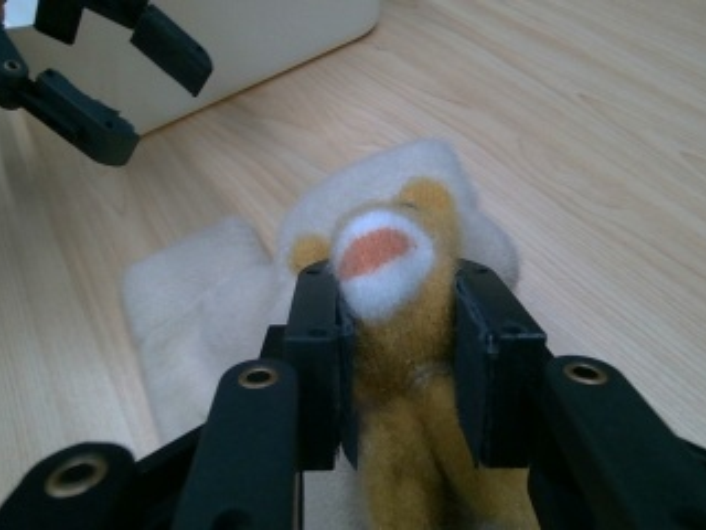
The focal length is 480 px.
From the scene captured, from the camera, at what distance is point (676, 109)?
0.307 metres

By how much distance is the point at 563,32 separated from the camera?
368mm

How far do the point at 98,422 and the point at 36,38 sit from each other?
211mm

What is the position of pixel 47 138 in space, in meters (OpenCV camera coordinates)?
(-0.230, -0.096, 0.357)

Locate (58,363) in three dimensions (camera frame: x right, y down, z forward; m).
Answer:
(-0.153, 0.051, 0.246)

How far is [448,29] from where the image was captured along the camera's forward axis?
387mm

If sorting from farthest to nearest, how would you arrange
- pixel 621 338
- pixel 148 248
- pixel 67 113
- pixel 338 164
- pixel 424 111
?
1. pixel 424 111
2. pixel 338 164
3. pixel 148 248
4. pixel 621 338
5. pixel 67 113

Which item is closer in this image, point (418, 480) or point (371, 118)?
point (418, 480)

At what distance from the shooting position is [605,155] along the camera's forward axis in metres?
0.289

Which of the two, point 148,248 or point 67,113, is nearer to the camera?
point 67,113

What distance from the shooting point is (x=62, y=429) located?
0.224 m

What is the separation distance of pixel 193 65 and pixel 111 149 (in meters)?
0.075

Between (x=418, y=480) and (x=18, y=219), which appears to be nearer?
(x=418, y=480)

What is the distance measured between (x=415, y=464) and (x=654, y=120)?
311 millimetres

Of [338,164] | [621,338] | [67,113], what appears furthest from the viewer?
[338,164]

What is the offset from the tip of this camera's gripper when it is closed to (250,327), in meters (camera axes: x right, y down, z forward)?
(-0.054, 0.019, 0.101)

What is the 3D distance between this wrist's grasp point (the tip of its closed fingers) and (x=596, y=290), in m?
0.168

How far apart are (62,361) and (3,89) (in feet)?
0.443

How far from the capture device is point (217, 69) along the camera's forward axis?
1.119ft

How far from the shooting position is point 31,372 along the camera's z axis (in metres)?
0.244

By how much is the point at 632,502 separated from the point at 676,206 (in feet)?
0.879

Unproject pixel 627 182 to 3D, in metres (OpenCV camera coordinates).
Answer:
(0.158, -0.048, 0.275)

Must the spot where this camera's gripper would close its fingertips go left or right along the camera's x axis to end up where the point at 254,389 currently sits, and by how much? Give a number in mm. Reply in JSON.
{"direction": "left", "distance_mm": 22}

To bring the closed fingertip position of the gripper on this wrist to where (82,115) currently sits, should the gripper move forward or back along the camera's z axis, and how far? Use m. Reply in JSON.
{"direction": "forward", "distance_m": 0.074}

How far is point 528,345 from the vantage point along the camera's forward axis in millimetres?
72

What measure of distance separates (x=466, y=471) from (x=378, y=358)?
2.4cm

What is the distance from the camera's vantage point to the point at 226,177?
0.312 m
